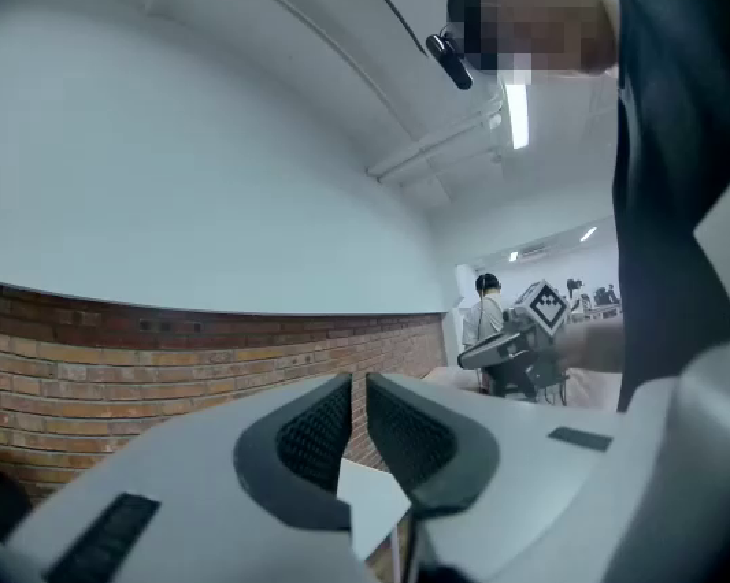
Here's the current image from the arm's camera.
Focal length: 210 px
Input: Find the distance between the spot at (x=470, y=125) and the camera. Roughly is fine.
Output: About 55 inches
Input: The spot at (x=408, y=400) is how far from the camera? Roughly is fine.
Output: About 3 inches
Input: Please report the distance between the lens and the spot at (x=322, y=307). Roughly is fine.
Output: About 41 inches
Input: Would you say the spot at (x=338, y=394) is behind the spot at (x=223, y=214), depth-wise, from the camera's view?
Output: No
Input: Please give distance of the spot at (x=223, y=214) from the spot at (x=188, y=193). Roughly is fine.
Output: About 6 inches
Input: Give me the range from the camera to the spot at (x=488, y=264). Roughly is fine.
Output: About 159 inches
